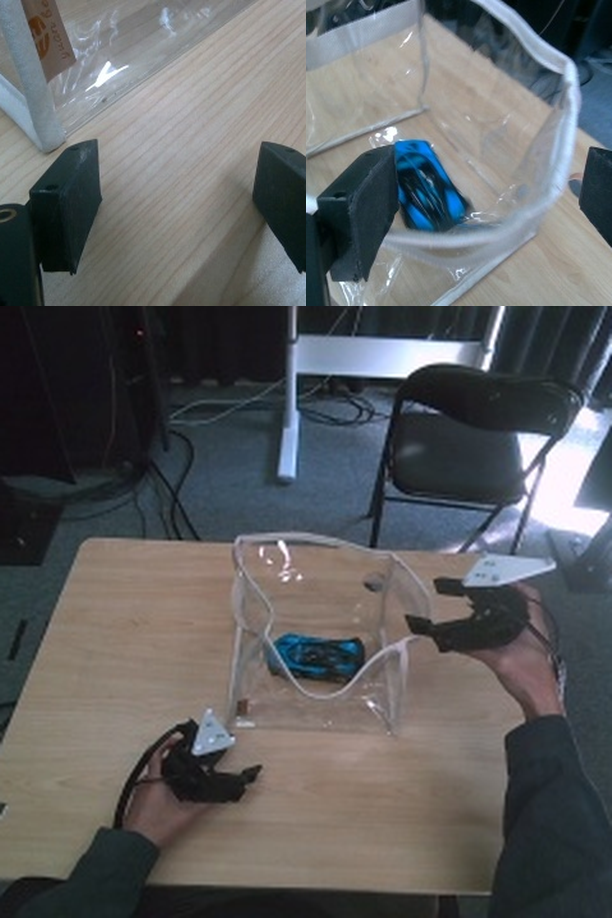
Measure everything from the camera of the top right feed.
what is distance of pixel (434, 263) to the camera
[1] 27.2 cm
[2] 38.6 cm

[1] 27.2 cm

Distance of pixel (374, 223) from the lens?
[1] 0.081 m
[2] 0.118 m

[1] 0.081 m

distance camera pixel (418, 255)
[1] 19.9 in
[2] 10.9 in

[2] 10.9 in

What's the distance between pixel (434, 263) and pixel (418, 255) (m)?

0.018 m

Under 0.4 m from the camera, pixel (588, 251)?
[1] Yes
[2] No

[1] Yes

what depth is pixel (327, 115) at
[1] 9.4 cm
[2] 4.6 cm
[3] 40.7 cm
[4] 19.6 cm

[3] 40.7 cm

